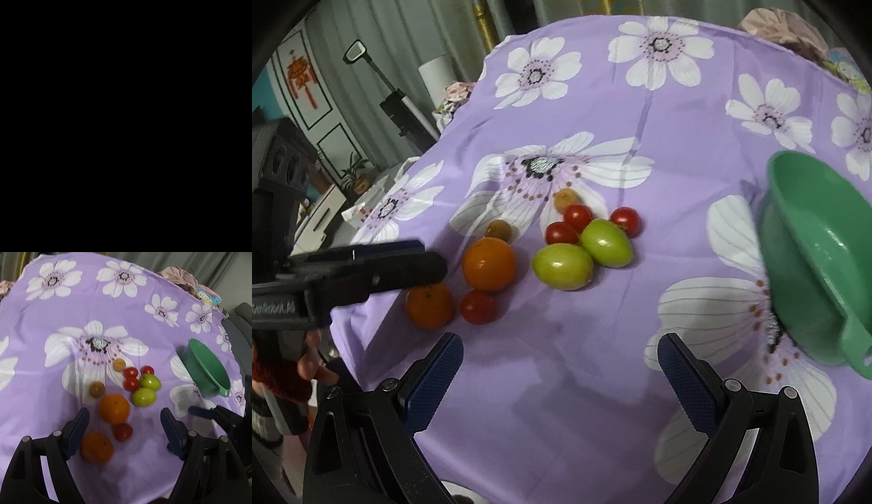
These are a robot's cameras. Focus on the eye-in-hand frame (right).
true width of the green fruit at pixel [562, 266]: 48 mm
3D dist the vacuum at pixel [402, 112] to the green fruit at pixel [562, 266]: 1433 mm
the green fruit at pixel [562, 266] vs the vacuum at pixel [402, 112] nearer camera: the green fruit
